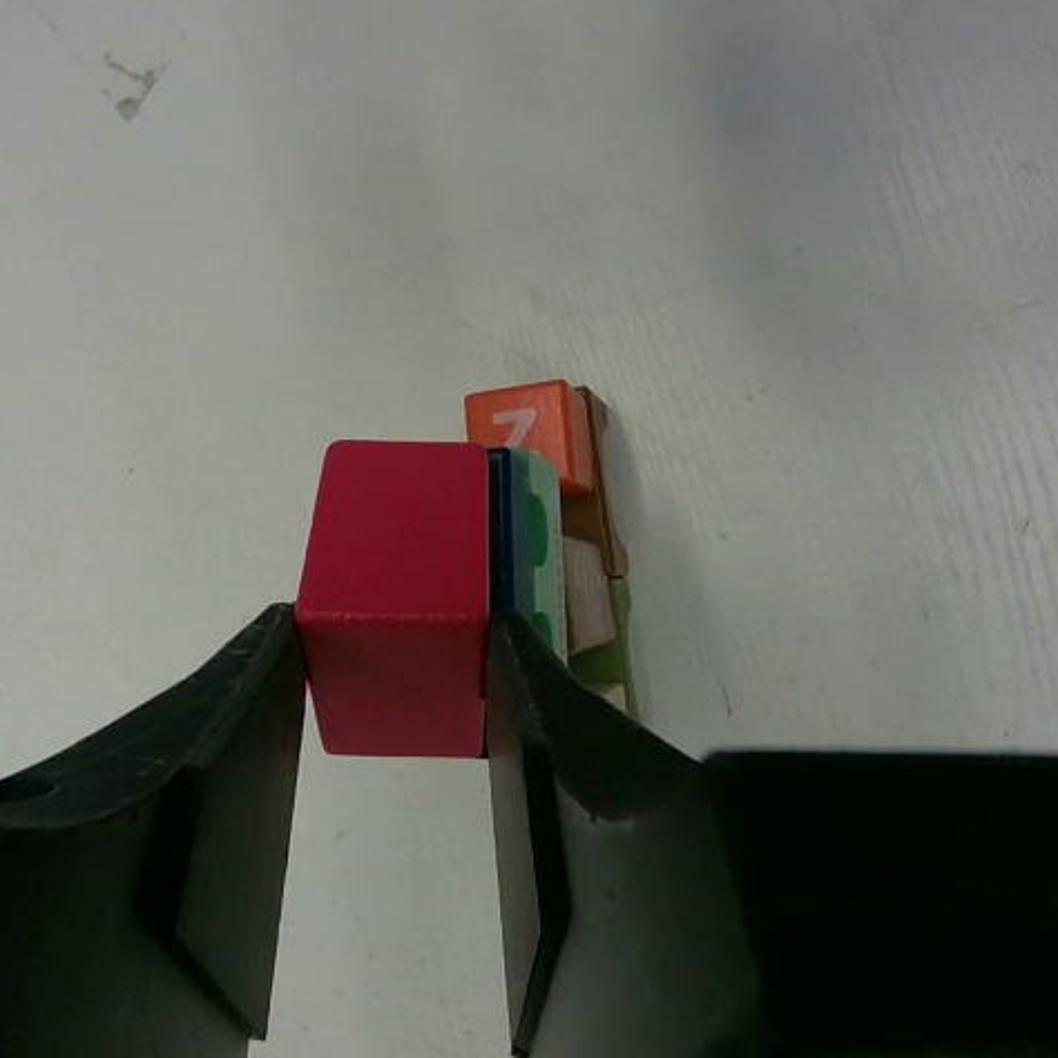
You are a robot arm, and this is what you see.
<question>Need the farther of the red block at column 393, row 594 and the orange lettered block at column 539, row 416 from the camera.</question>
<answer>The orange lettered block.</answer>
<question>Actual length of the red block at column 393, row 594, please.</question>
<answer>59 mm.</answer>
<question>Can I get the width of the red block at column 393, row 594?</question>
<answer>31 mm.</answer>
